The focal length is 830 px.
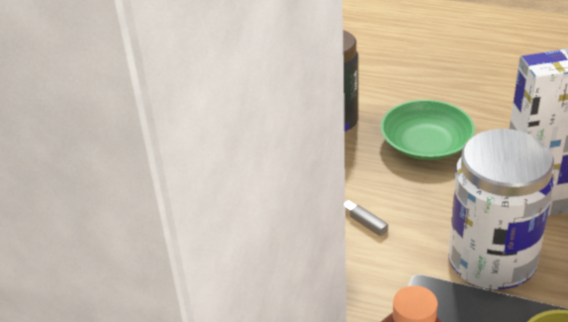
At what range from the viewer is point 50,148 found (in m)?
0.32

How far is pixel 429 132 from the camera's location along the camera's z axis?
92.3 centimetres

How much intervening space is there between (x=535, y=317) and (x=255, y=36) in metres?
0.36

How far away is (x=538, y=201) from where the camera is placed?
67.7 cm

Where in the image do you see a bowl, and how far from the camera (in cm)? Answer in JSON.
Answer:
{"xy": [426, 129], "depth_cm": 92.8}

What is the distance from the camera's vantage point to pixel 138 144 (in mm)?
299

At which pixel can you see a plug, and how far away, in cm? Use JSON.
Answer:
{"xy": [367, 219], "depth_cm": 81.1}

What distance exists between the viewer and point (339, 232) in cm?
55.6

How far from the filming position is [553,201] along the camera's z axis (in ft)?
2.63

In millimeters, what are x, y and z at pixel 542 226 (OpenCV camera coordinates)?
(224, 57, 708)

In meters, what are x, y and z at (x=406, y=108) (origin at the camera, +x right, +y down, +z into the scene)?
(0.139, -0.060, 0.938)

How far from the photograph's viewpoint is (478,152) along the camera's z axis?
69.7 centimetres

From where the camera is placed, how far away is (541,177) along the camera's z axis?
0.67 metres

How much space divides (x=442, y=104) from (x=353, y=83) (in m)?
0.11
